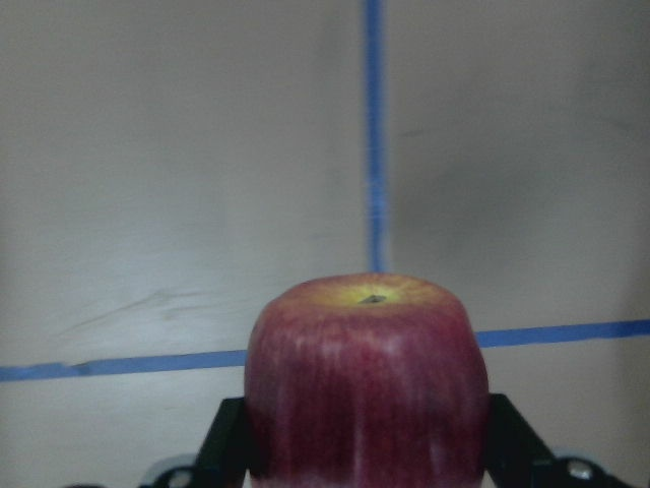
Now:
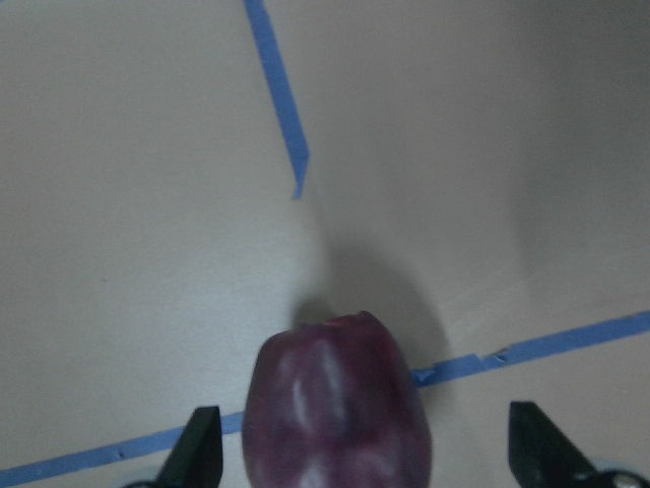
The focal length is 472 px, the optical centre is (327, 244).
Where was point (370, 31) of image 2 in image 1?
[6, 86]
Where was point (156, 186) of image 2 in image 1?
out of view
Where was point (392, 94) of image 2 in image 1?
[20, 141]
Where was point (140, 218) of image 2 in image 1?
out of view
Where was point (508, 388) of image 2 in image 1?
[91, 388]
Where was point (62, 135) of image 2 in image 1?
out of view
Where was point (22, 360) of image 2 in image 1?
out of view
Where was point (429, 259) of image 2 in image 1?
[38, 279]
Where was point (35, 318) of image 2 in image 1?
out of view
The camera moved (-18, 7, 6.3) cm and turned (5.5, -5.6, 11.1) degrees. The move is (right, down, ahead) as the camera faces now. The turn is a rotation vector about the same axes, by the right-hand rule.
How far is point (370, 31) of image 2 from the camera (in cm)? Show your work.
Match in image 1: (6, 86)
Lens distortion: small
Without the rotation = (6, 86) rotated by (-5.5, 5.6, -11.1) degrees = (57, 197)
Shift in x = 57 − 370 = -313 px
Pixels from centre = 57 − 327 = -270 px
Depth = (focal length × move right − pixels from centre × move ahead) / shift = (472 × (-18) − (-270) × 6.3) / (-313) = (-8496 − (-1701)) / (-313) = -6795 / (-313) = 21.7 cm
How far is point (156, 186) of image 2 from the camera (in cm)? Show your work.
Match in image 1: out of view, so can't triangulate
Depth ≈ 23.2 cm
